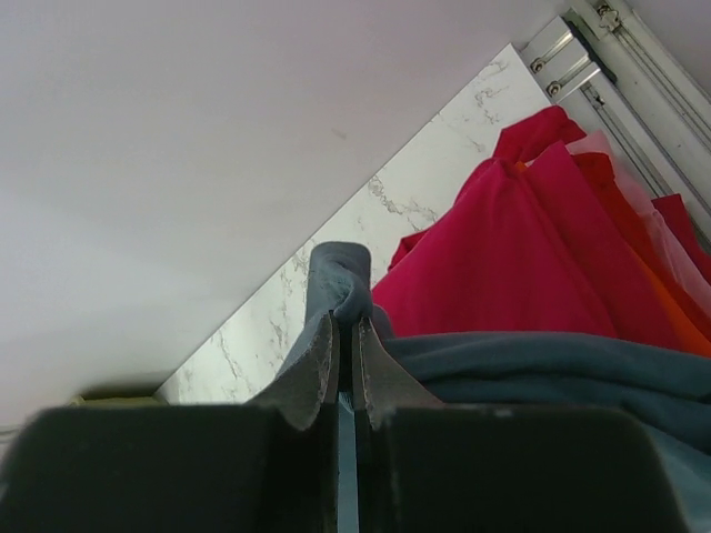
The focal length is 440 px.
Judging from the image, how far is the surface at x=128, y=31 from the surface at x=516, y=96? (in centimetres) Use a full sentence. Answer: The distance from the surface at x=128, y=31 to the surface at x=516, y=96 is 30.7 cm.
Find the distance between the surface at x=301, y=213 and the camera. (in centimetres) Use a full sentence. Answer: From the viewpoint of this photo, the surface at x=301, y=213 is 53.1 cm away.
In this picture, how far from the camera is the surface at x=279, y=128? (in centimetres) Use a full sentence. Answer: Measured from the camera, the surface at x=279, y=128 is 39.8 cm away.
Work out how far the surface at x=516, y=96 is from the camera's viewpoint. (in centimetres) Tell me briefly. Answer: The surface at x=516, y=96 is at a depth of 37.9 cm.
Which has the larger depth value, the surface at x=110, y=39 or the surface at x=269, y=376? Use a full sentence. Answer: Out of the surface at x=110, y=39 and the surface at x=269, y=376, the one further from the camera is the surface at x=269, y=376.
